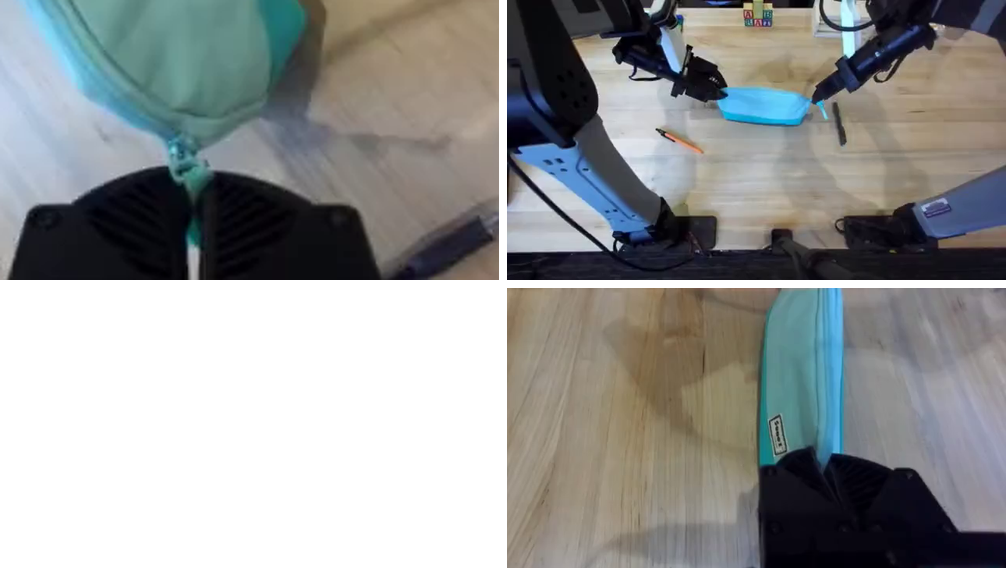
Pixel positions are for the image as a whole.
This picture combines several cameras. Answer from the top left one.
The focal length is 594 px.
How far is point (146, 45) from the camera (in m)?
0.209
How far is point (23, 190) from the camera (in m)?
0.371
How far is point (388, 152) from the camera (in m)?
0.252
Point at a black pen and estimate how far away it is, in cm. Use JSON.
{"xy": [459, 238], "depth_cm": 23.7}
